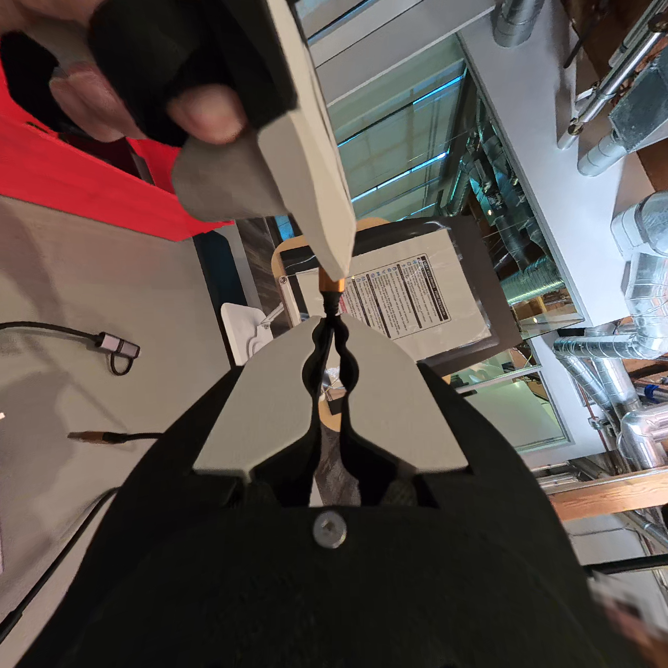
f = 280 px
Q: Check if the surface at <640, 460> is closer to camera than the surface at <560, 445>.
[A] Yes
[B] No
A: A
Q: Tell me the distance between the surface at <644, 97> and the surface at <640, 460>.
[A] 5.21 metres
[B] 1.43 metres
[C] 0.75 metres
[D] 2.73 metres
A: D
Q: Where along the depth axis is the surface at <489, 179>, counting from the camera?
[A] 3.68 metres
[B] 6.62 metres
[C] 11.91 metres
A: A
Q: Quick one: depth of the surface at <453, 87>?
[A] 1.76 metres
[B] 7.69 metres
[C] 3.68 metres
[D] 16.08 metres
A: C
Q: Camera distance of the surface at <657, 227>?
[A] 1.90 metres
[B] 2.69 metres
A: A
Q: Say the depth of the surface at <39, 19>.
[A] 0.05 metres
[B] 0.02 metres
[C] 0.09 metres
[D] 0.17 metres
A: C
Q: Distance of the surface at <644, 97> from the lens?
[A] 0.51 metres
[B] 0.29 metres
[C] 0.92 metres
[D] 1.64 metres
A: D
